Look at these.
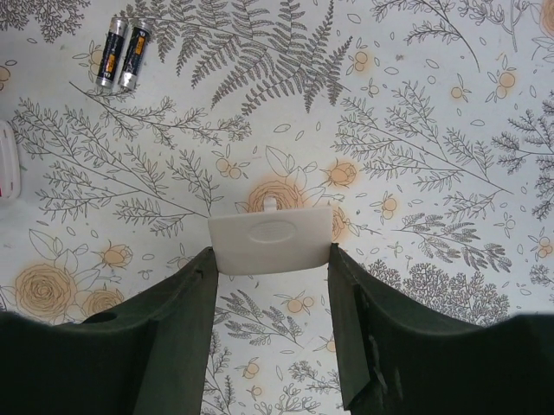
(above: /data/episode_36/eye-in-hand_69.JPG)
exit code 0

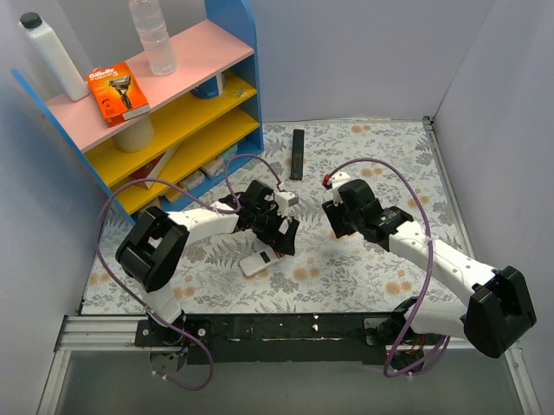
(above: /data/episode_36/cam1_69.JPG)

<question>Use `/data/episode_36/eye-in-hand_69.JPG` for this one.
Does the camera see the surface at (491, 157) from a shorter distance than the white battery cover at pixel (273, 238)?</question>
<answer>Nope</answer>
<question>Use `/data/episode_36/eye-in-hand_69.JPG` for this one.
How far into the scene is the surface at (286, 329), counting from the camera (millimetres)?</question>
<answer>263 mm</answer>
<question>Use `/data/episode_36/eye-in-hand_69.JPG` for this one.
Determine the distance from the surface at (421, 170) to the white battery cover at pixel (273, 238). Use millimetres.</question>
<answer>166 mm</answer>
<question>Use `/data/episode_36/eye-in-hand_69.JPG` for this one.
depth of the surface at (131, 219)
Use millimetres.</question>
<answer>237 mm</answer>
